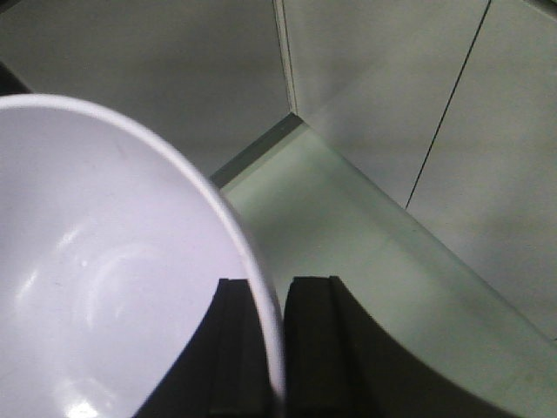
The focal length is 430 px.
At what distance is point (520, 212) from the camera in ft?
2.438

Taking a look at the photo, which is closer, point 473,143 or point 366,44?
point 473,143

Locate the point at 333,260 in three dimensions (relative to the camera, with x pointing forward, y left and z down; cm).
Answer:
(120.5, -15.7, 18.2)

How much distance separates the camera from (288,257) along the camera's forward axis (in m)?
1.219

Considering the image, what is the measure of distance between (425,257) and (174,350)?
1126 mm

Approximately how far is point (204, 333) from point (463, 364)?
1.154 m

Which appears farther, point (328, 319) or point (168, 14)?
point (168, 14)

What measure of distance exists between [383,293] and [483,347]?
26.6 centimetres

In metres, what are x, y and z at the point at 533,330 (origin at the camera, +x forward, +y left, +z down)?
(1.084, -0.636, 0.335)

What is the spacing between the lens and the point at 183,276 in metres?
0.151

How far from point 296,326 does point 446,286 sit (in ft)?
3.810

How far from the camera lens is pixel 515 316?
3.607 feet

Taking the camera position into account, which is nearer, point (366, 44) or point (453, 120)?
point (453, 120)

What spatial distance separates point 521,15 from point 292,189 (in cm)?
85.9

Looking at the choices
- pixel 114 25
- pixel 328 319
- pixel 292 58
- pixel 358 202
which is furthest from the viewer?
pixel 358 202

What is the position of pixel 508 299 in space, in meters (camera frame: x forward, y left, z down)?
(0.993, -0.526, 0.235)

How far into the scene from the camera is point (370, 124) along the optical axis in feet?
3.165

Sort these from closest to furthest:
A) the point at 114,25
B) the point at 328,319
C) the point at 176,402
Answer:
the point at 176,402, the point at 328,319, the point at 114,25

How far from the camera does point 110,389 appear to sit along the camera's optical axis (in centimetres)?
15.8

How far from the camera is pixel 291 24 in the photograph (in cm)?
95.6

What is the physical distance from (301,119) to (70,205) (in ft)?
4.026

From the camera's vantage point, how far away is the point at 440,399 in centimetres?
6.4

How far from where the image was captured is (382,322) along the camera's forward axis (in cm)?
112.4
